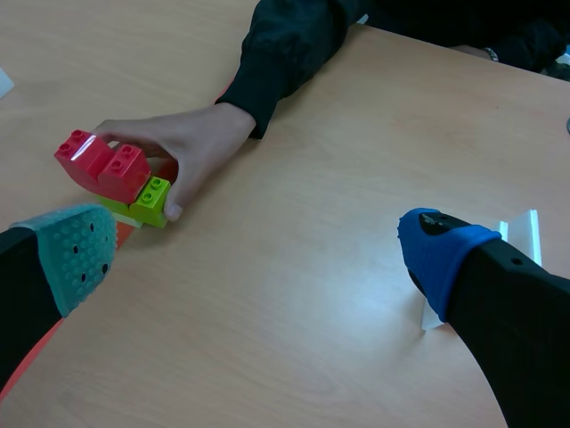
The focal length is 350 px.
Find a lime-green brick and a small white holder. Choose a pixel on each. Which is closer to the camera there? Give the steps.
Lime-green brick: pixel (147, 209), depth ≈ 32.1 cm
Small white holder: pixel (523, 234), depth ≈ 29.0 cm
Comparison: 29.0 < 32.1
Closer: small white holder
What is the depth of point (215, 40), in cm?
53.7
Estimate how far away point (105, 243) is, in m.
0.108
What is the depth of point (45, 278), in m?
0.087
